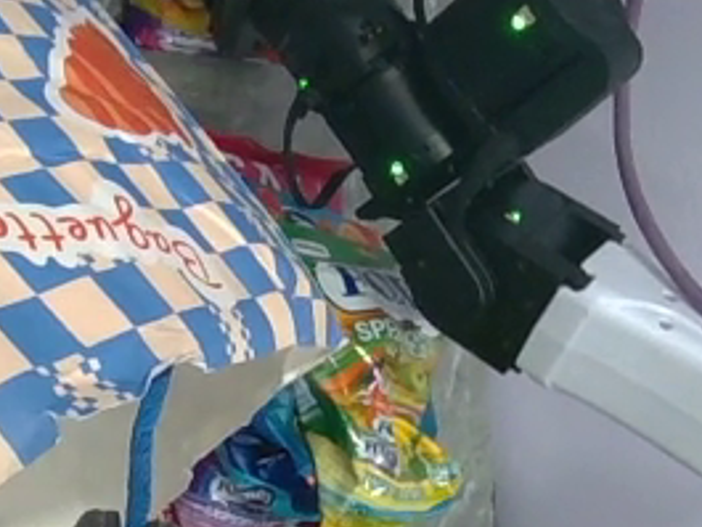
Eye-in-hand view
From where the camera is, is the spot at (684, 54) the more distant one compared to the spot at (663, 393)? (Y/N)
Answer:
Y
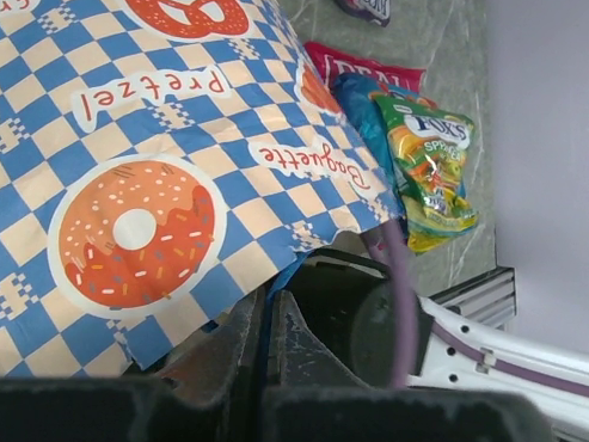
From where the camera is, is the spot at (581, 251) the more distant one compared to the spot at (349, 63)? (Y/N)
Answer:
Y
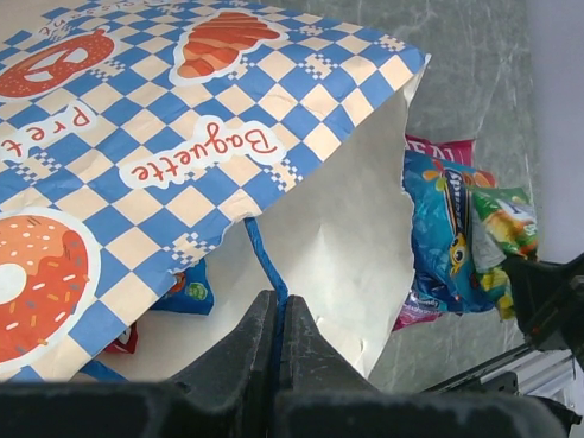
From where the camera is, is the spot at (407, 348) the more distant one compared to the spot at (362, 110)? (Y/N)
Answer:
Y
